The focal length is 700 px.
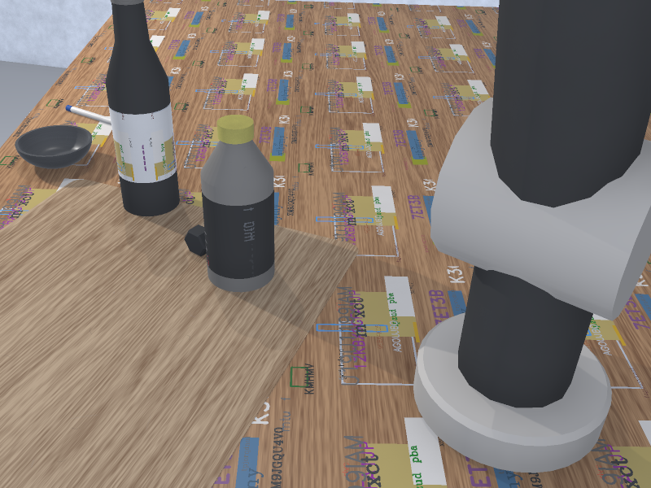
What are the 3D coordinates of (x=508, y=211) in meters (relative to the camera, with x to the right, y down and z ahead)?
(0.105, -0.019, 0.402)

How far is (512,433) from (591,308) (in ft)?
0.350

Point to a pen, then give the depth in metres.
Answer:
[88,114], 0.933 metres

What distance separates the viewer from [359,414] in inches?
20.44

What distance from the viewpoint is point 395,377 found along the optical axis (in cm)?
55.2

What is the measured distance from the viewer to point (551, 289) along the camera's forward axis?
41.8 centimetres

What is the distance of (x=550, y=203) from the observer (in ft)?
1.270

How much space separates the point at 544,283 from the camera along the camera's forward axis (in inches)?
16.26

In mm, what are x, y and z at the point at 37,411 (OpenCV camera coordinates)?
(-210, 122, 510)

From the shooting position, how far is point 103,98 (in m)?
0.996

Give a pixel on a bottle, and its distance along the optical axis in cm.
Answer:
[238,209], 58.6 cm

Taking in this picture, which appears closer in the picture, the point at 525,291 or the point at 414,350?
the point at 525,291

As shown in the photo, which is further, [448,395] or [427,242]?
[427,242]

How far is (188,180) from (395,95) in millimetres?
381

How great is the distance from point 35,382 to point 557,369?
1.254 feet

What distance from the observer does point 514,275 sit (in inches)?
16.90

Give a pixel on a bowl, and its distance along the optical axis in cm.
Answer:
[54, 145], 85.1 cm

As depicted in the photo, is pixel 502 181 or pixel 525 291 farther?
pixel 525 291

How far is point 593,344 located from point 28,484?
44.8 centimetres

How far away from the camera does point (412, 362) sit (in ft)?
1.862
